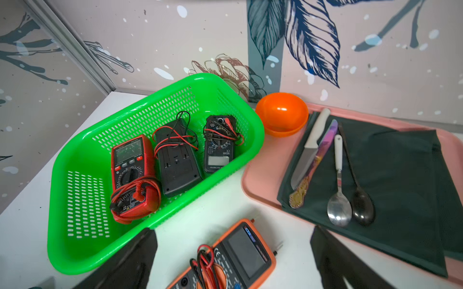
The pink tray at pixel <264, 172> sits, compared with the green basket at pixel <85, 235>, to the right in the photo.
The way the pink tray at pixel <264, 172> must go, vertically in the frame, to land at the green basket at pixel <85, 235> is down.
